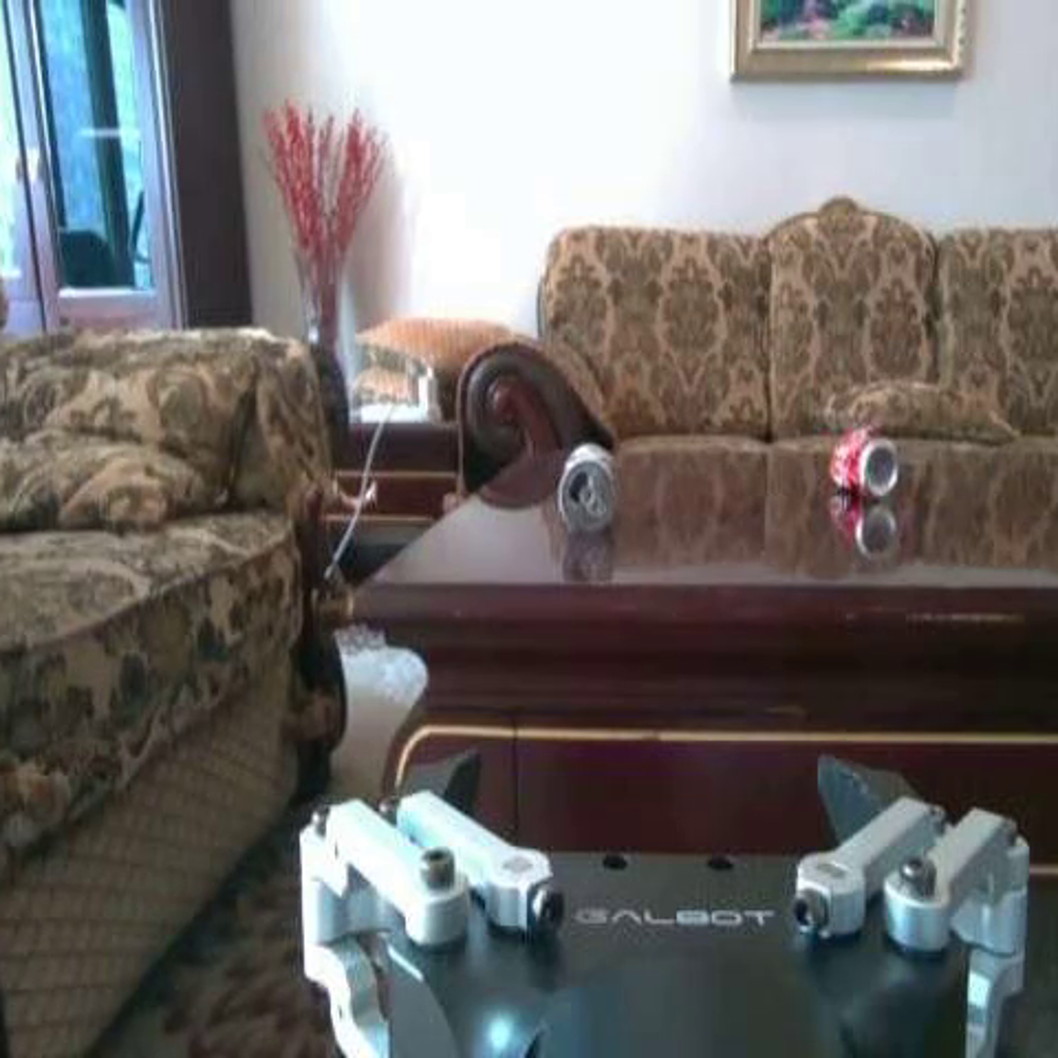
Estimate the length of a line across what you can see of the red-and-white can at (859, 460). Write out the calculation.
Actual size ≈ 8.5 cm
Opposite edges: (833, 452), (898, 473)
Size in pixels = √((898 - 833)² + (473 - 452)²) = 68 px
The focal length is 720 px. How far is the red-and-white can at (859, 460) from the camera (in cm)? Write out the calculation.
Depth = focal length × actual size / size in pixels = 720 × 8.5 / 68 = 90.0 cm
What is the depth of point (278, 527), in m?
1.135
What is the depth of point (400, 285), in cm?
266.3
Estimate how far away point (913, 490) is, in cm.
92.0
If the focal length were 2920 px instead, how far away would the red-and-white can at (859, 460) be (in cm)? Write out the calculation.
Depth = focal length × actual size / size in pixels = 2920 × 8.5 / 68 = 365.0 cm
